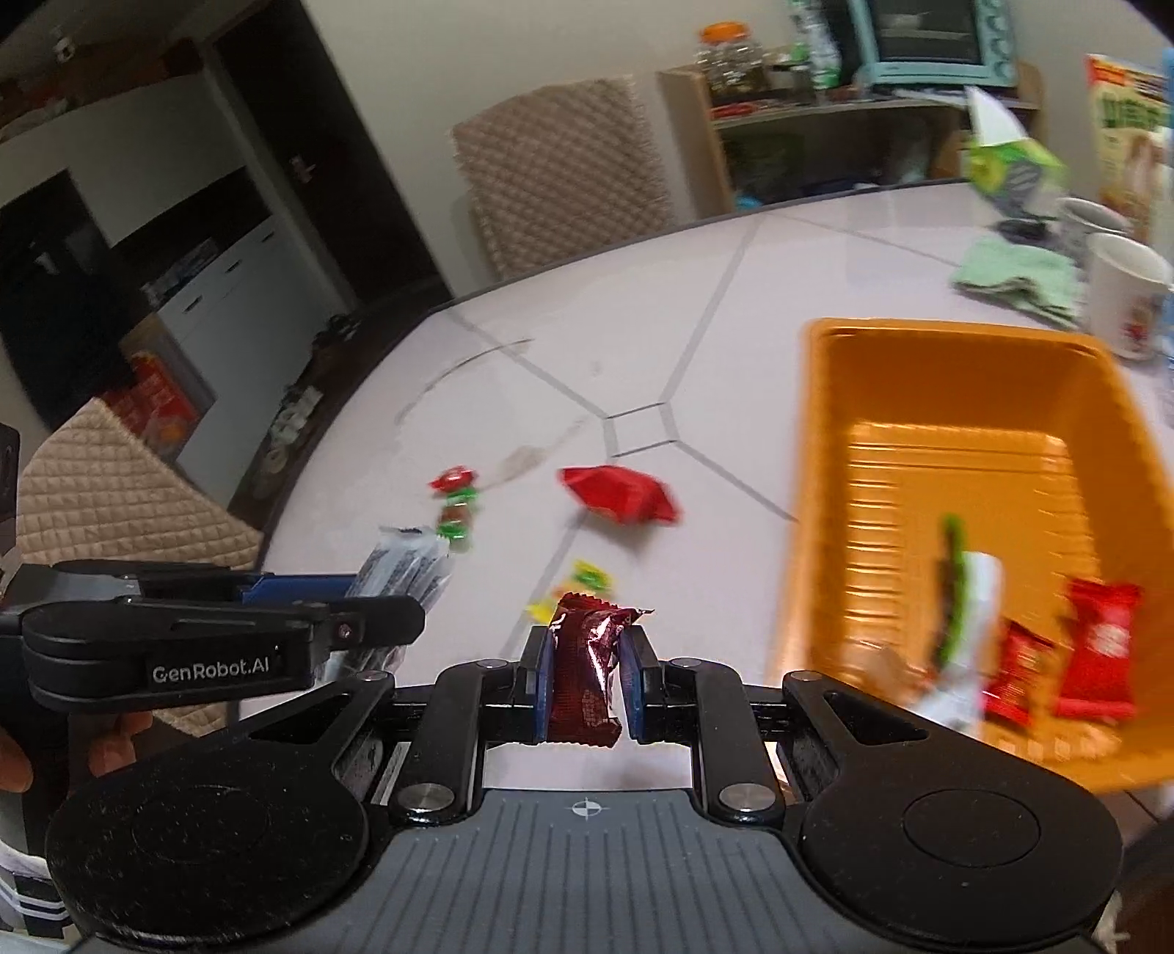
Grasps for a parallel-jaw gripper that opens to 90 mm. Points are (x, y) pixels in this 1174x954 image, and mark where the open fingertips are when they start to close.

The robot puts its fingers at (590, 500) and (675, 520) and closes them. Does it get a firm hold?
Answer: No

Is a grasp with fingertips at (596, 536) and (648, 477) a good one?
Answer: Yes

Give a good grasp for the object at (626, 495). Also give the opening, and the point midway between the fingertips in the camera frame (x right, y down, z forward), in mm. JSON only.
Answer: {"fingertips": [[586, 531], [674, 487]], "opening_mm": 62, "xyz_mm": [28, 1, 342]}

